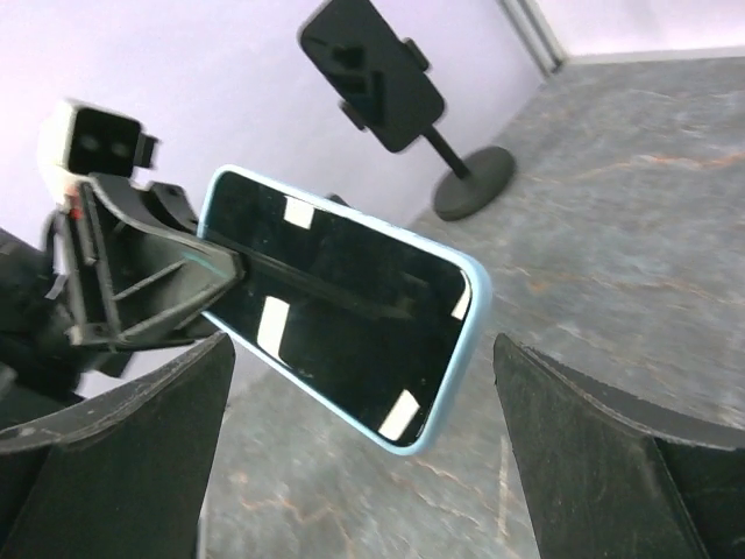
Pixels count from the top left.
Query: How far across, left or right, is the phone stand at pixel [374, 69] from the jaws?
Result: Right by 0.8 centimetres
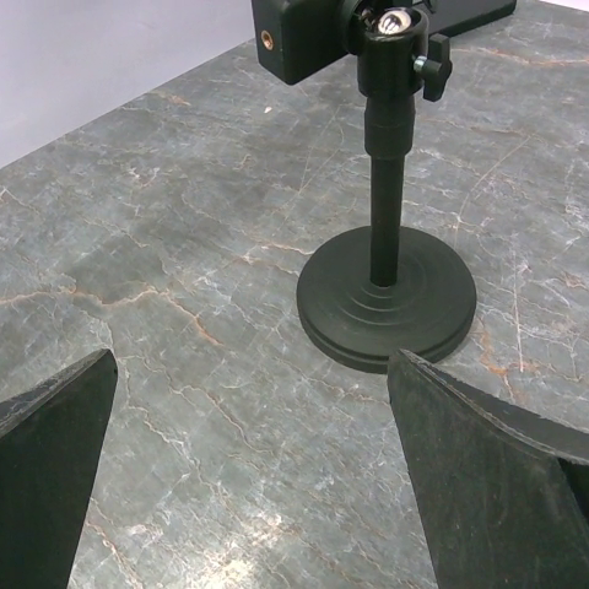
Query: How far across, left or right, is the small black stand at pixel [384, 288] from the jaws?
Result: Right by 8.1 centimetres
